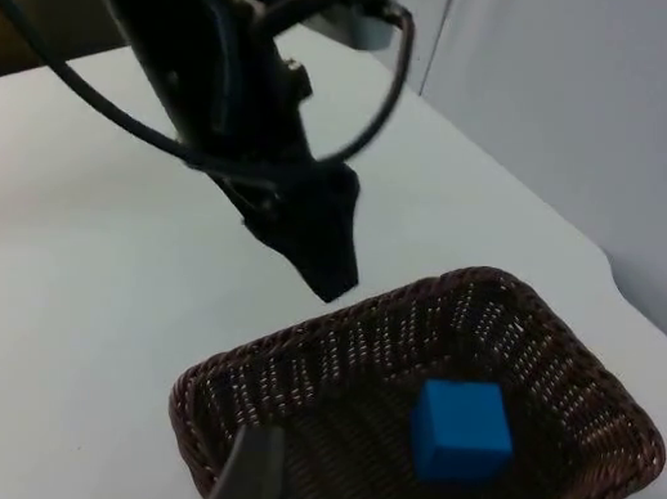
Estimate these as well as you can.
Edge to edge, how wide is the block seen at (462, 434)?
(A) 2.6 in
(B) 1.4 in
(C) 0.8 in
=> (A) 2.6 in
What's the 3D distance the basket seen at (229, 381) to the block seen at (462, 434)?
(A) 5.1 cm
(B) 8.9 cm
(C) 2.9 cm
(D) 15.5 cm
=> (D) 15.5 cm
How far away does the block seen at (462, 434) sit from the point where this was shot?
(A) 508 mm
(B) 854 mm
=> (A) 508 mm
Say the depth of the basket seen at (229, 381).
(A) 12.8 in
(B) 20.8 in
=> (B) 20.8 in
